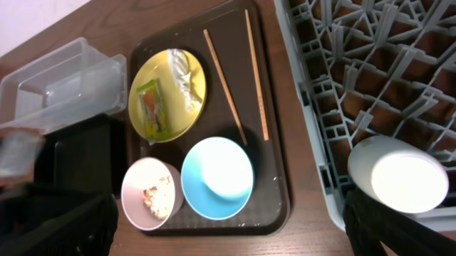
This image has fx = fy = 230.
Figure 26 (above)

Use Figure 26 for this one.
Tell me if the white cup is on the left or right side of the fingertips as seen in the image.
Right.
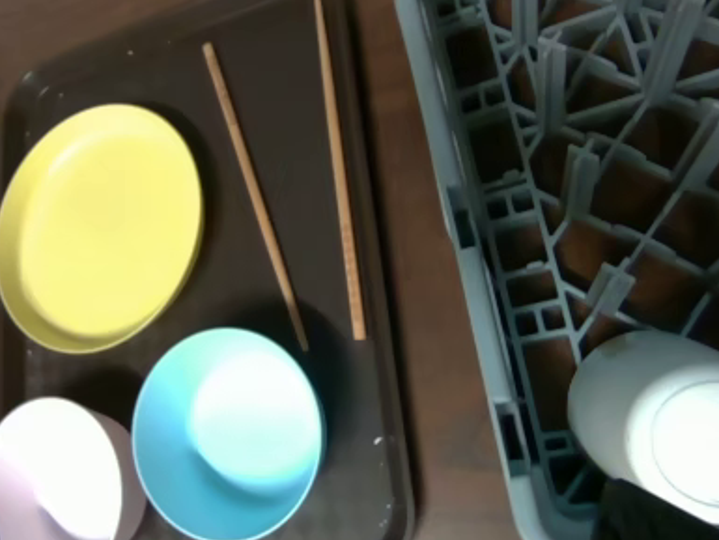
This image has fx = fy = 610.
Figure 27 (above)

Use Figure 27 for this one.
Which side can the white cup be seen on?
Right.
